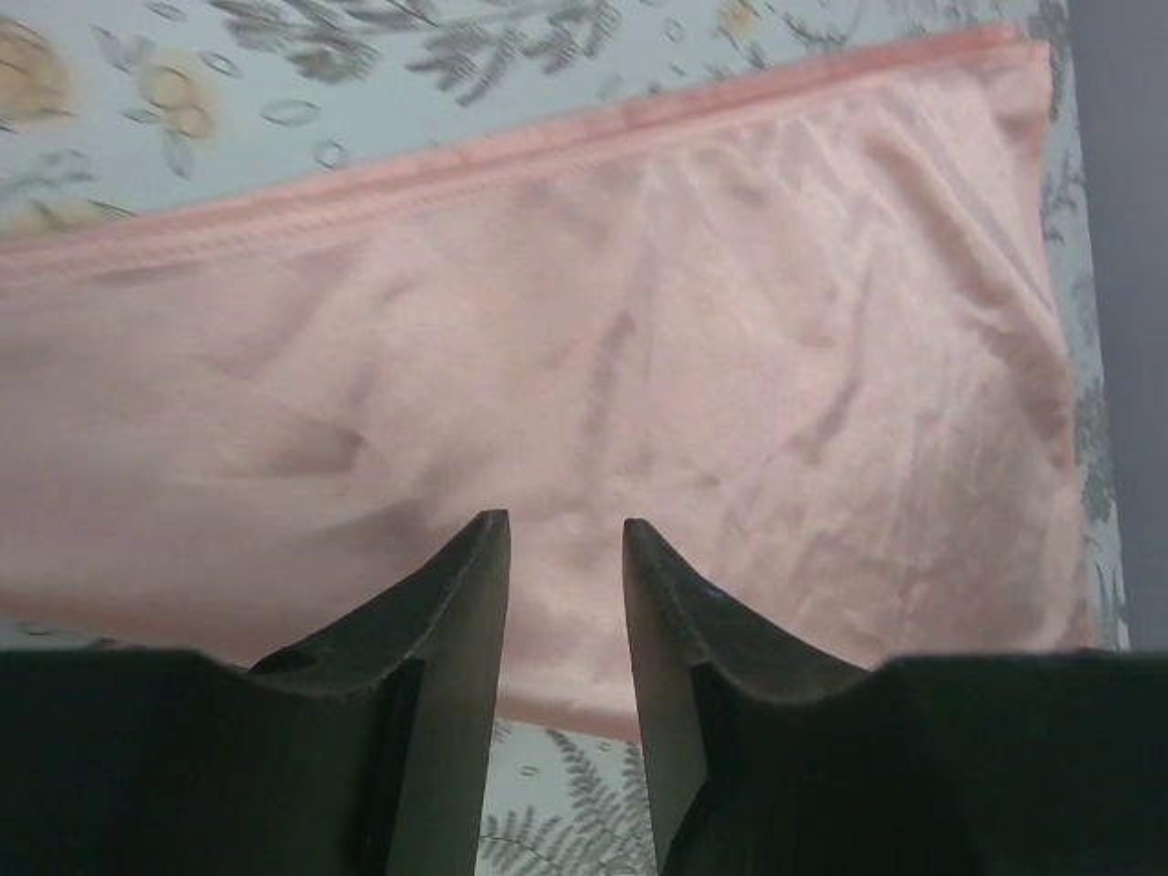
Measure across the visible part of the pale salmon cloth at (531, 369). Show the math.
Physical size: about 16.5 cm
Edge pixels: (484, 141), (607, 733)
Size in the image = sqrt((607 - 484)^2 + (733 - 141)^2) = 605 px
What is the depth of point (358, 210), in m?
0.160
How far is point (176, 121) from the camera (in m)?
0.139
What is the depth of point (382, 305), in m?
0.163
